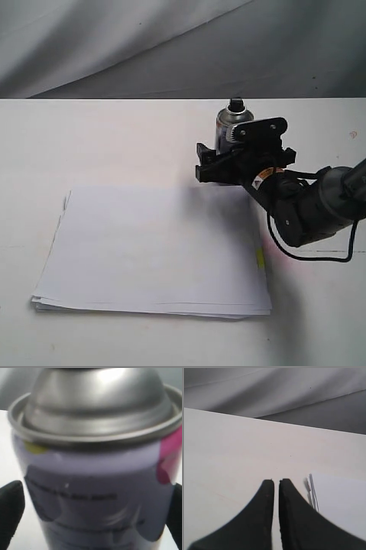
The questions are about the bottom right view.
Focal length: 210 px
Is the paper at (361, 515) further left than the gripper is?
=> nope
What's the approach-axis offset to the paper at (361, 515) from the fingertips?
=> 21.7cm
